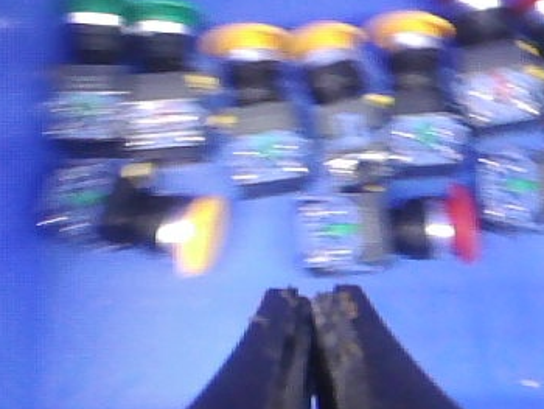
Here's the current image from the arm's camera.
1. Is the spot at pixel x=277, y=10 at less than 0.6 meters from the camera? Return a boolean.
True
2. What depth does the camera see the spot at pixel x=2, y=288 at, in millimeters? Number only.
316
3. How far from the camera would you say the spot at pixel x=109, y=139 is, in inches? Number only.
13.6
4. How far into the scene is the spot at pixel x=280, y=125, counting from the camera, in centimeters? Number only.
34.3
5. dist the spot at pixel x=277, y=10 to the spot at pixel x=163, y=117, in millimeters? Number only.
83
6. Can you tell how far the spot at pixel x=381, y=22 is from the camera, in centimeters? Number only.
35.5
